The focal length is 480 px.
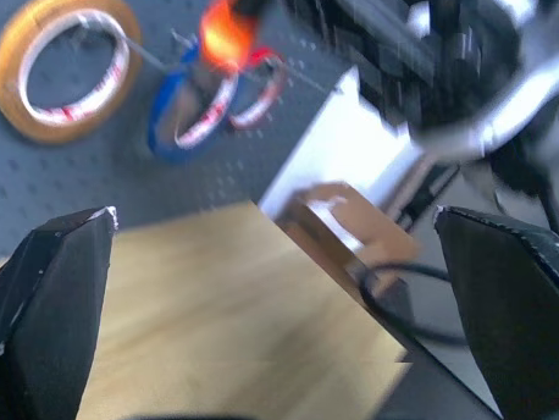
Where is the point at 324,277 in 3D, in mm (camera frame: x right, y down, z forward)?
(58, 89, 654)

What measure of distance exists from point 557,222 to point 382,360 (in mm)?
389

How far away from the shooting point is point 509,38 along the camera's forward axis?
7.09 inches

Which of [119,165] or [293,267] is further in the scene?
[293,267]

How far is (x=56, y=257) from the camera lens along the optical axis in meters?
0.072

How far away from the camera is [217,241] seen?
0.569 metres

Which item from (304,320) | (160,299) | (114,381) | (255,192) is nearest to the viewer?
(114,381)

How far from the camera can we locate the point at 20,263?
7.0cm

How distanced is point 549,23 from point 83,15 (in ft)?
0.855

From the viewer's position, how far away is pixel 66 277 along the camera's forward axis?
0.246ft

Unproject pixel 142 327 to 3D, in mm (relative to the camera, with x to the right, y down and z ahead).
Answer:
(-121, 104, 421)

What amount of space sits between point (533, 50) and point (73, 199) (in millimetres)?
349

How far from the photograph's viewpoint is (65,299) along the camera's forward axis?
7.4cm

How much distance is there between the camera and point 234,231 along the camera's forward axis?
0.605m

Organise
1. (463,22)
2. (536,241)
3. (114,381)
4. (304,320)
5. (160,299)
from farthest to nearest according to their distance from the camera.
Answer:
(304,320) → (160,299) → (114,381) → (463,22) → (536,241)

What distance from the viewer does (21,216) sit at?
0.363 metres

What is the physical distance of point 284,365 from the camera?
0.489 meters

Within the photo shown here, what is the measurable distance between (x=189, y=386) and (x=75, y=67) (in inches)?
10.77

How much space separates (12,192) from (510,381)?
0.355m

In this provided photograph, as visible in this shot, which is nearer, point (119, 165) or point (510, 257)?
point (510, 257)

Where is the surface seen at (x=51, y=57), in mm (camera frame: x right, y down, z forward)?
(-151, -101, 302)

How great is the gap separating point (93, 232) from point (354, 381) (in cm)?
48.3

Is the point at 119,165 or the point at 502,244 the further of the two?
the point at 119,165
